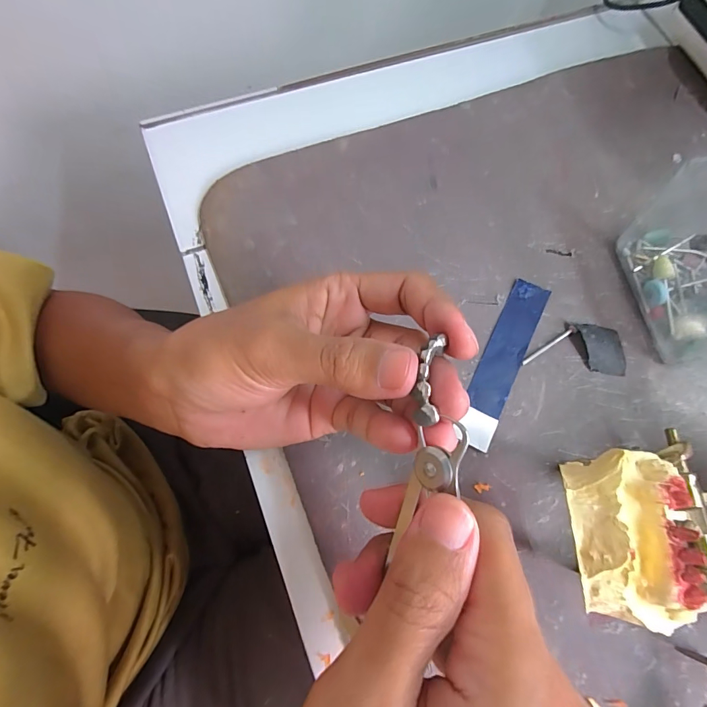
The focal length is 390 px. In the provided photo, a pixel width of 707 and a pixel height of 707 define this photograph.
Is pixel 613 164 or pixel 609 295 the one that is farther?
pixel 613 164

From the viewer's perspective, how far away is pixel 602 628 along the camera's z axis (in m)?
0.180

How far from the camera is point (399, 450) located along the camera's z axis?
0.427ft

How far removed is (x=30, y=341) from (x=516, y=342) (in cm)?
32.8

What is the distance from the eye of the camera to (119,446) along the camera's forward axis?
411 mm

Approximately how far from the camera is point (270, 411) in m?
0.177

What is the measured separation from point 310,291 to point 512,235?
0.145 metres

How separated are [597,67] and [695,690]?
0.371 meters

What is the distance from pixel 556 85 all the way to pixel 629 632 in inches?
12.97

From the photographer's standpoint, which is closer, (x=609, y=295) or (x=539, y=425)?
(x=539, y=425)

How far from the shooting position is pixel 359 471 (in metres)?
0.198

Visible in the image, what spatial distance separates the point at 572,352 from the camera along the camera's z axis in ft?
0.723

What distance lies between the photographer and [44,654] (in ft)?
0.790

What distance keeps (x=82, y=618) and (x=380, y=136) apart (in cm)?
38.9

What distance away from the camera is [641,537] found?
0.126 meters

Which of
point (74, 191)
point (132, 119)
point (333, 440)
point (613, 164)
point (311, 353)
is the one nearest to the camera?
point (311, 353)

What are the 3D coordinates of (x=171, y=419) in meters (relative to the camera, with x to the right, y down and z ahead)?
(-0.083, 0.030, 0.177)

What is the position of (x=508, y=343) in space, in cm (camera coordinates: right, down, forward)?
(8.7, -0.5, 22.0)

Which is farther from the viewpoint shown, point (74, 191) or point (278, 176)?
point (74, 191)

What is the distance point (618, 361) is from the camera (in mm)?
219

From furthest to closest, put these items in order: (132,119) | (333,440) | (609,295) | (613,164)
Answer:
(132,119) → (613,164) → (609,295) → (333,440)

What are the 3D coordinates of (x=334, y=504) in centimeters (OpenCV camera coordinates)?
(-1.0, 7.5, 19.3)

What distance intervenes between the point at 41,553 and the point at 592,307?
1.235 feet
